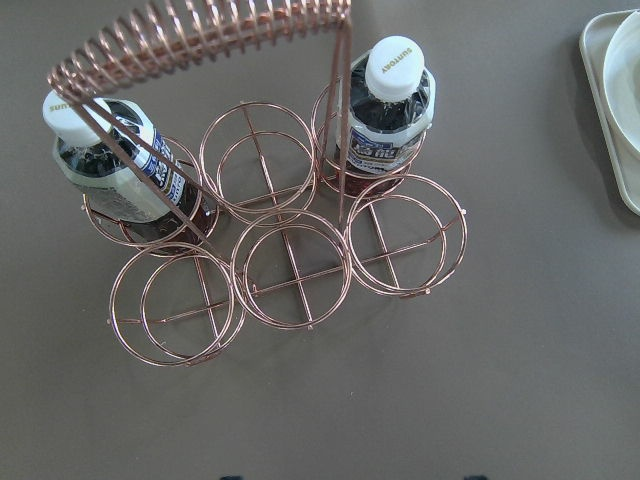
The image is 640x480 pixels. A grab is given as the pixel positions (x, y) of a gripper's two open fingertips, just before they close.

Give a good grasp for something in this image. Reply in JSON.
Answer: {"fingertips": [[326, 252], [366, 240]]}

